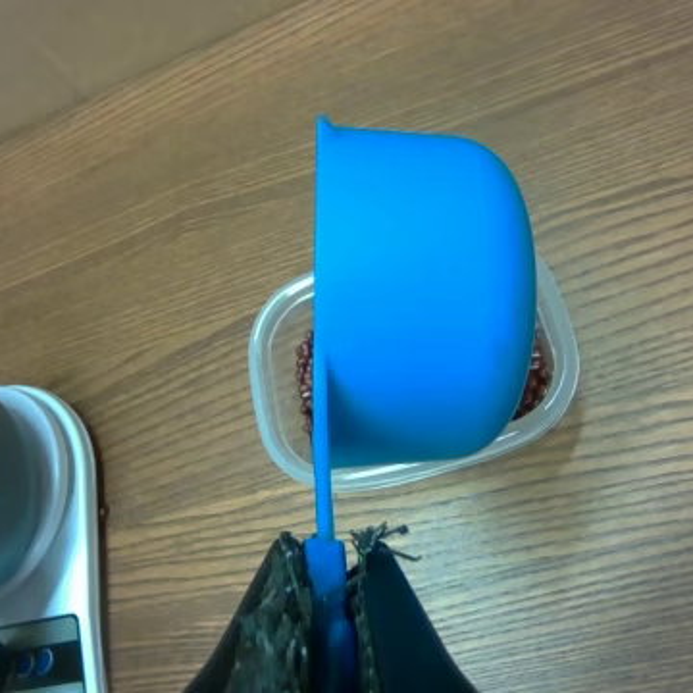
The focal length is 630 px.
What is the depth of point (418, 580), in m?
0.34
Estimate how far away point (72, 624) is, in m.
0.38
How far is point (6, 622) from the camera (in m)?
0.39
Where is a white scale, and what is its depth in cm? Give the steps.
Pixel: (39, 616)
Edges: (12, 647), (73, 413)
Apparent size = √((73 − 12)² + (647 − 413)²) = 242 px
Real size ≈ 14.9 cm
Depth = focal length × real size / apparent size = 630 × 14.9 / 242 = 38.8 cm
